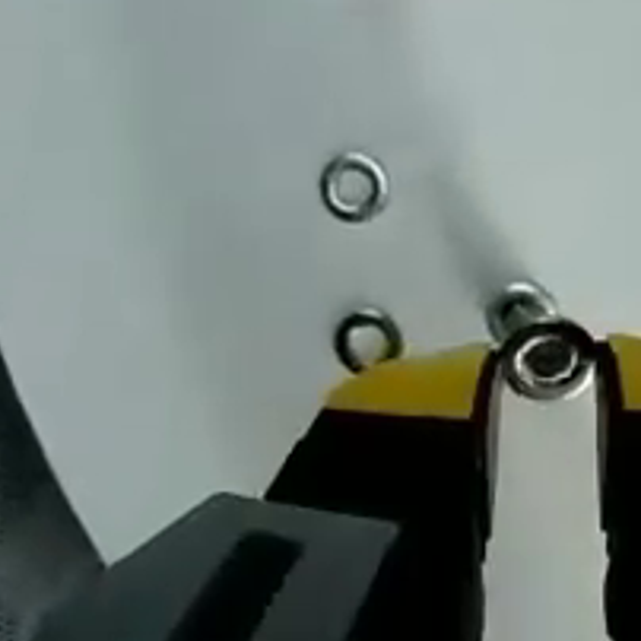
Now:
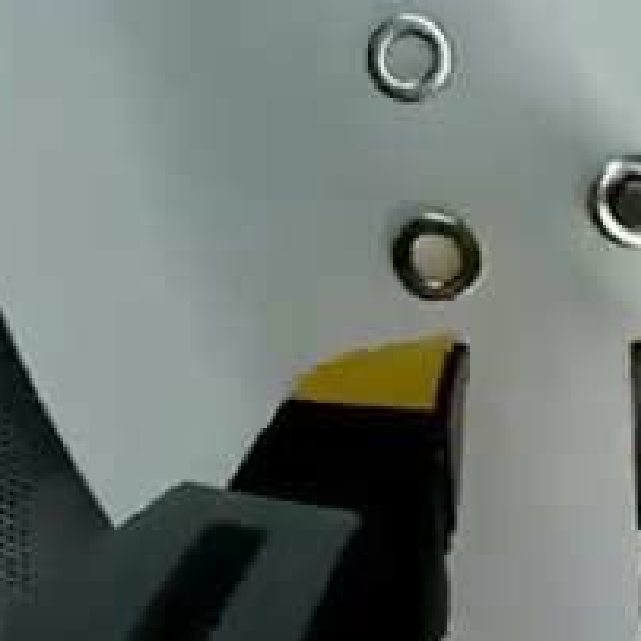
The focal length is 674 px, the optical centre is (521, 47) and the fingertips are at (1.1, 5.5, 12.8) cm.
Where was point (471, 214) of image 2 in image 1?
[396, 312]
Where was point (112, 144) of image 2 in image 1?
[106, 235]
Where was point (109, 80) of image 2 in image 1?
[103, 183]
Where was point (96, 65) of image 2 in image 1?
[92, 169]
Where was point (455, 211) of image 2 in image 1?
[384, 309]
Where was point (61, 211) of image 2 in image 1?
[61, 282]
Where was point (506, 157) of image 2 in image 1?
[428, 270]
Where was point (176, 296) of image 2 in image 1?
[157, 362]
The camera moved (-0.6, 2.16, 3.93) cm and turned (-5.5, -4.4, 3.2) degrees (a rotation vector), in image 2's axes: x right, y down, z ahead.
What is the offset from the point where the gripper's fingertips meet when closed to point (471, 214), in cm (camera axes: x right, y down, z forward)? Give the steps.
In image 1: (396, 312)
Lens distortion: too large to triangulate
Depth ~ 14.2 cm
Right of the camera = (x - centre x) * depth / focal length = (471 - 521) * 14.2 / 674 = -1.1 cm
Down from the camera = (y - centre y) * depth / focal length = (214 - 47) * 14.2 / 674 = 3.5 cm
From the fingertips = (right, down, depth) - fingertips = (-1.1, 3.5, 14.2) - (1.1, 5.5, 12.8) = (-2.2, -2.0, 1.4) cm
If I closed now, would that point be between the fingertips? no
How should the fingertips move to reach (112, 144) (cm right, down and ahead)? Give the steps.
In image 1: (106, 235)
Lens distortion: too large to triangulate
Depth ~ 14.1 cm
Right of the camera ~ -10.0 cm
Down from the camera ~ 2.4 cm
From the fingertips = (right, down, depth) - fingertips = (-10.0, 2.4, 14.1) - (1.1, 5.5, 12.8) = (-11.1, -3.1, 1.3) cm
If I closed now, would that point be between the fingertips? no
